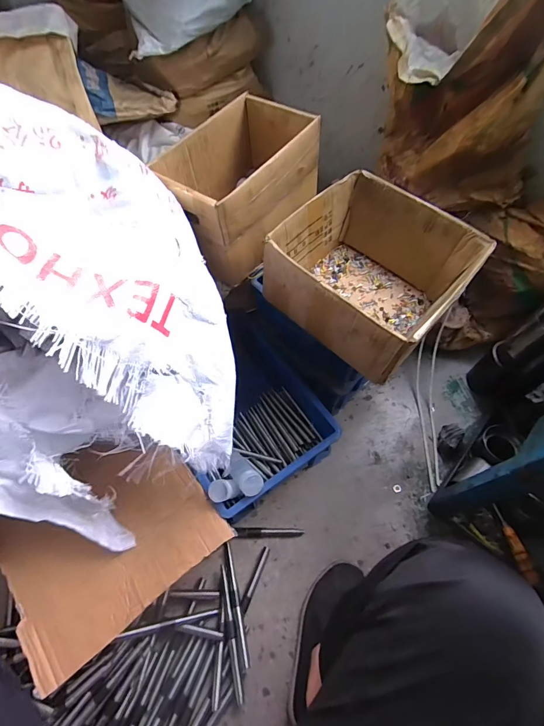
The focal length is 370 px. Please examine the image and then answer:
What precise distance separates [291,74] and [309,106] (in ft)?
0.354

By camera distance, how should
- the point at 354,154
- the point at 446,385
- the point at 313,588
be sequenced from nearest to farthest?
the point at 313,588 → the point at 446,385 → the point at 354,154

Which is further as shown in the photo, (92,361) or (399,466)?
(399,466)

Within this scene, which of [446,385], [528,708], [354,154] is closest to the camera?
[528,708]

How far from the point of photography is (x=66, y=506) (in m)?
0.586

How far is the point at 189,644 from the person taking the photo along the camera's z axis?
2.283ft

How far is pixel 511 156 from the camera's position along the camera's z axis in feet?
2.781

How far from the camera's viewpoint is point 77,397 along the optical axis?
58.9cm

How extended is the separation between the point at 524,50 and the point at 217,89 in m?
0.845

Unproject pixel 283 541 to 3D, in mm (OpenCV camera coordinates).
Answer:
(25, 387, 793)

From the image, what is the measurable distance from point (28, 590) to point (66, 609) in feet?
0.255

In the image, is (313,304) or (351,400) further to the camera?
(351,400)

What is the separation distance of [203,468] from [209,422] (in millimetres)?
76

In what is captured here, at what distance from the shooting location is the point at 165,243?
0.573 metres

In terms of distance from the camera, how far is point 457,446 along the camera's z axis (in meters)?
0.865

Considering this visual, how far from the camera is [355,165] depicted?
125.3 cm

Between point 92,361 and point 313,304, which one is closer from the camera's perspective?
point 92,361

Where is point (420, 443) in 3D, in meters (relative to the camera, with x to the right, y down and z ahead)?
(0.368, 0.200, 0.909)

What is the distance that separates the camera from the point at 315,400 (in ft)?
2.644

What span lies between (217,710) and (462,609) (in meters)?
0.581

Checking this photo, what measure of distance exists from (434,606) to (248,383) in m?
0.652

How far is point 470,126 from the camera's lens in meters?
0.786

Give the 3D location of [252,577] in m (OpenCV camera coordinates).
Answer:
(-0.040, 0.448, 0.764)
